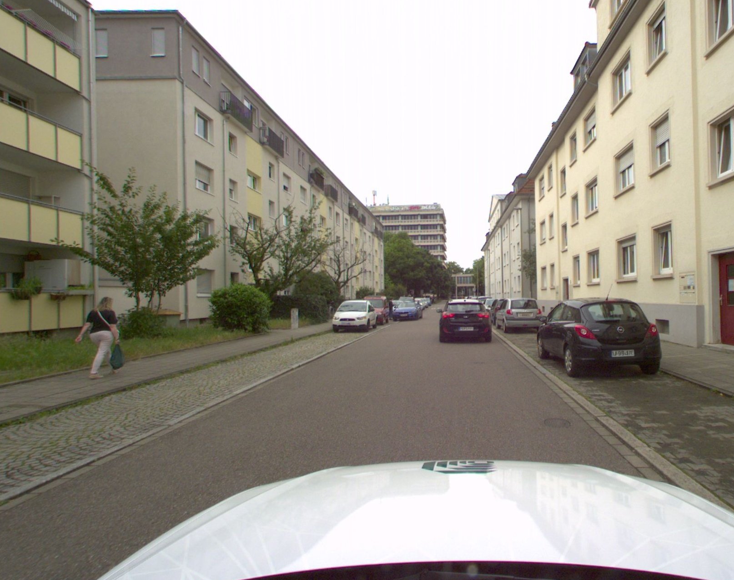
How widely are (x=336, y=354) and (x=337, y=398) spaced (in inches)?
239

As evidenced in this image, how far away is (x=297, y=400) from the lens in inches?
288

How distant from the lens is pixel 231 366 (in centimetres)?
1165

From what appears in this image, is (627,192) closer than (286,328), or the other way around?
(627,192)

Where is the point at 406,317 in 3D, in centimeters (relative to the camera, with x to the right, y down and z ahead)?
(304, 197, 3136)

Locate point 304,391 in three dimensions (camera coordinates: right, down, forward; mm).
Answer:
(-990, 1731, 7913)

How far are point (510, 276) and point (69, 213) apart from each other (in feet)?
124

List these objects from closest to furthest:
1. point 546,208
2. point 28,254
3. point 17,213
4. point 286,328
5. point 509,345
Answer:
point 509,345 → point 17,213 → point 28,254 → point 286,328 → point 546,208

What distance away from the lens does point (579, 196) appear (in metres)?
19.8

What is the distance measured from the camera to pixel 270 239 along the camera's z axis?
93.8ft

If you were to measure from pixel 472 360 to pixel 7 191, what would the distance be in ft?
55.1

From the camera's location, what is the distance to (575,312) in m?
7.85

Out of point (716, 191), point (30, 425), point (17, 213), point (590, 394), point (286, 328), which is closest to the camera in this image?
point (590, 394)

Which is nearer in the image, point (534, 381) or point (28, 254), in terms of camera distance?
point (534, 381)

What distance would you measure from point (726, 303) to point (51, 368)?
48.9 feet

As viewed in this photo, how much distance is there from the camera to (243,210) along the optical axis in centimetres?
2987

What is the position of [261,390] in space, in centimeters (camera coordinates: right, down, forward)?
(-180, 180, 847)

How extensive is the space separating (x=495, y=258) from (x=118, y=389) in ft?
186

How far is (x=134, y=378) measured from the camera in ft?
32.6

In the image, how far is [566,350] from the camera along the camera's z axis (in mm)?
7760

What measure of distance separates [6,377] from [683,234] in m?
15.0

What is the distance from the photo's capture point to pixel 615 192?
14.7 m

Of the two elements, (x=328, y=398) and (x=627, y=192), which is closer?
(x=328, y=398)
